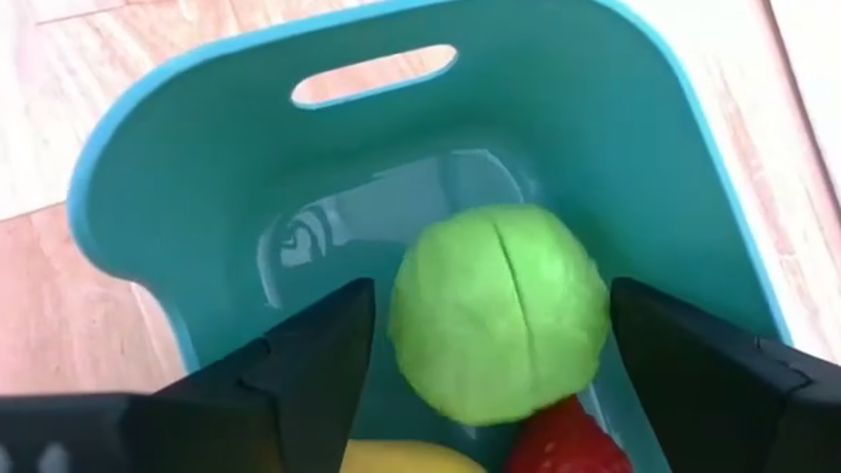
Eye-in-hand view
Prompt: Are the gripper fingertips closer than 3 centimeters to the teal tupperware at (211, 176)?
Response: no

